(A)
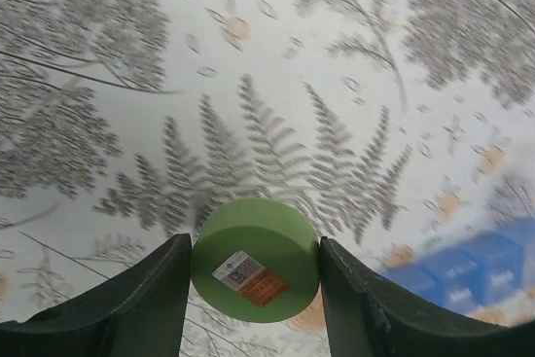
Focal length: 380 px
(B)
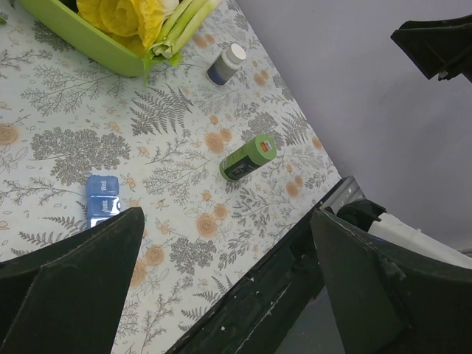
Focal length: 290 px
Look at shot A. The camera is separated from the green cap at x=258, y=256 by 13.5 cm.
